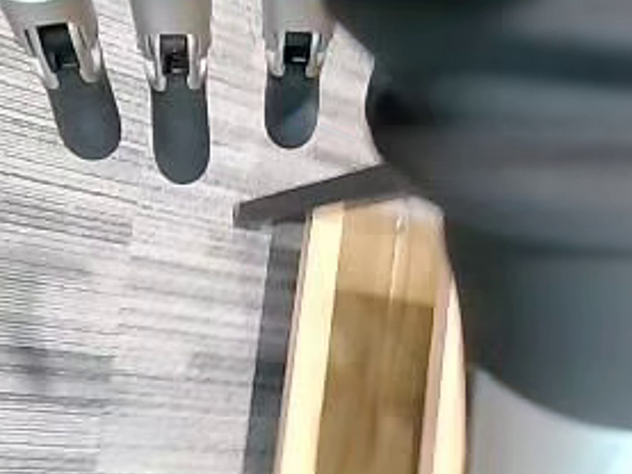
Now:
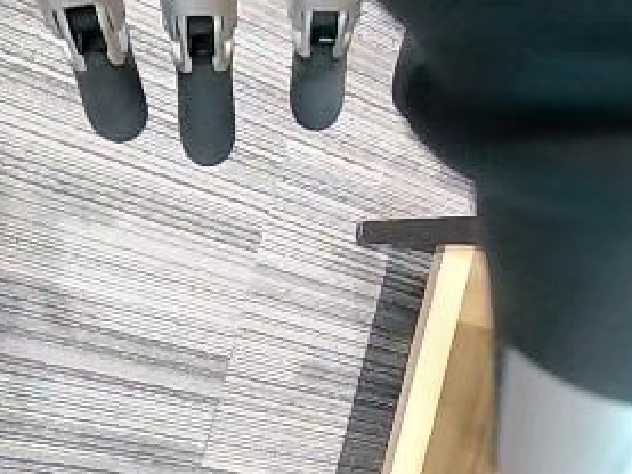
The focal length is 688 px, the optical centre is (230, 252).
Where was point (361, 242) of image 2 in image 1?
[239, 224]
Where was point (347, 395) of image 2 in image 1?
[245, 380]
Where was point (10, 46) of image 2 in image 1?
out of view
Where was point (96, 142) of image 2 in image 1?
out of view
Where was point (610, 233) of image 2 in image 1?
on the gripper
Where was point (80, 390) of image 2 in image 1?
out of view
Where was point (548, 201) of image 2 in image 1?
on the gripper
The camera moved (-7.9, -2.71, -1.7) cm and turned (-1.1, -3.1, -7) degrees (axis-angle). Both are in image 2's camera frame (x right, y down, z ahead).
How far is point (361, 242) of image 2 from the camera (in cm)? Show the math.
Match in image 1: (239, 224)
Lens distortion: small
Without the rotation = (239, 224) rotated by (1.1, 3.1, 7) degrees = (280, 214)
Disparity in x = 280 - 361 = -81 px
Pixels from centre = 280 - 230 = 50 px
Depth = (focal length * move right - pixels from centre * move ahead) / disparity = (688 * (-7.9) - 50 * (-1.7)) / (-81) = (-5435.2 - (-85)) / (-81) = -5350.2 / (-81) = 66.1 cm
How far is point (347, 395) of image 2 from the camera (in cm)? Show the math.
Match in image 1: (245, 380)
Lens distortion: small
Without the rotation = (245, 380) rotated by (1.1, 3.1, 7) degrees = (267, 370)
Disparity in x = 267 - 347 = -80 px
Pixels from centre = 267 - 230 = 37 px
Depth = (focal length * move right - pixels from centre * move ahead) / disparity = (688 * (-7.9) - 37 * (-1.7)) / (-80) = (-5435.2 - (-62.9)) / (-80) = -5372.3 / (-80) = 67.2 cm
